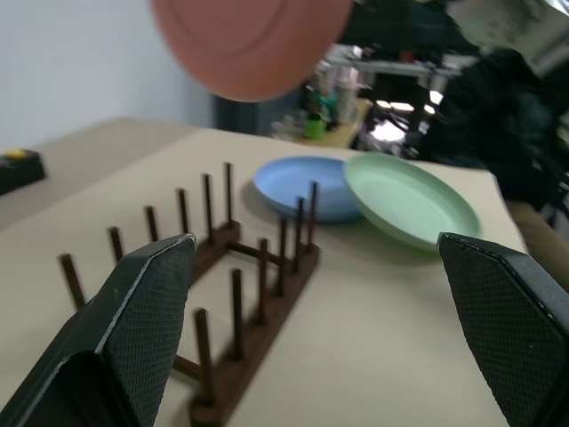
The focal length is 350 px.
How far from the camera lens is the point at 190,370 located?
0.822 ft

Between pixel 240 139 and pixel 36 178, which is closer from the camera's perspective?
pixel 36 178

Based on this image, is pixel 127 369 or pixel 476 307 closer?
pixel 127 369

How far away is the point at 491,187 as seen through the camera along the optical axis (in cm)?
58.9

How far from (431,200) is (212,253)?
1.096 feet

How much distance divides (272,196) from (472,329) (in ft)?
1.343

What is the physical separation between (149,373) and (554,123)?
45.12 inches

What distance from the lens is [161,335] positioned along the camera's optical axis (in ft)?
0.249

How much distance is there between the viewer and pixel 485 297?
78mm

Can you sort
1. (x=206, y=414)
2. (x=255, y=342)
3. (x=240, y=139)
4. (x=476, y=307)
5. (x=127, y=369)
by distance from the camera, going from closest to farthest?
1. (x=127, y=369)
2. (x=476, y=307)
3. (x=206, y=414)
4. (x=255, y=342)
5. (x=240, y=139)

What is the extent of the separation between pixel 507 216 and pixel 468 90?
58.9cm

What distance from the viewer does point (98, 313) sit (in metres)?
0.062

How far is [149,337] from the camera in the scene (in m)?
0.071

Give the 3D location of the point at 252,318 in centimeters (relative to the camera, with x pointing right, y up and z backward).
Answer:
(-2.6, -8.4, -28.4)

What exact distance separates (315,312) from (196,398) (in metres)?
0.126

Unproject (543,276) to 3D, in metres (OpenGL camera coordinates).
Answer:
(0.052, -0.012, -0.070)

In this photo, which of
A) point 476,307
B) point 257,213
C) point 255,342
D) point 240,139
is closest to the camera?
point 476,307

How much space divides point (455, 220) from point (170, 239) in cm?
46.1

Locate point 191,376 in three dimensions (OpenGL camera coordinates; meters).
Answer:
(-0.067, -0.116, -0.251)

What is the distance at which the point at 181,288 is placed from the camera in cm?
9.0

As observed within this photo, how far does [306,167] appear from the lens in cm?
59.5

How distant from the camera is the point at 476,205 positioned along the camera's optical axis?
0.521 metres

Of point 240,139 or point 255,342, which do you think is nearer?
point 255,342
